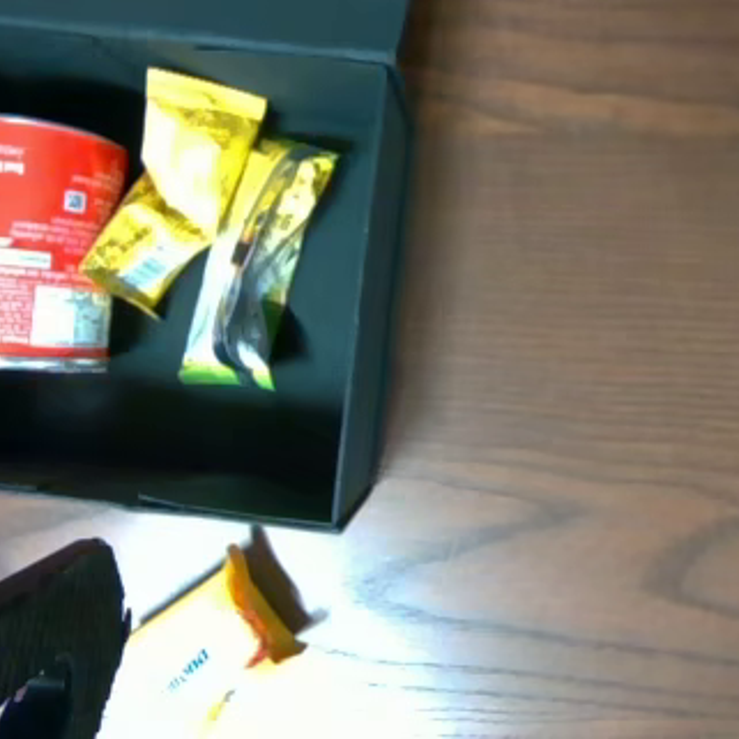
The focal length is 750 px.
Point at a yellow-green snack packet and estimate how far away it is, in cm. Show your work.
Pixel: (206, 116)
Endpoints: (133, 303), (209, 83)
Apparent size = √((209 - 133)² + (303 - 83)²) = 233 px
True size ≈ 10.3 cm
Distance from the camera = focal length · true size / apparent size = 750 · 10.3 / 233 = 33.2 cm
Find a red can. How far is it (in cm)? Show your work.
Pixel: (35, 178)
Endpoints: (13, 366), (42, 123)
Apparent size = √((42 - 13)² + (366 - 123)²) = 245 px
True size ≈ 9.8 cm
Distance from the camera = focal length · true size / apparent size = 750 · 9.8 / 245 = 30.0 cm
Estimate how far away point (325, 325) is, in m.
0.359
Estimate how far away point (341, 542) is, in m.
0.359
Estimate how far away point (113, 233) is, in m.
0.319
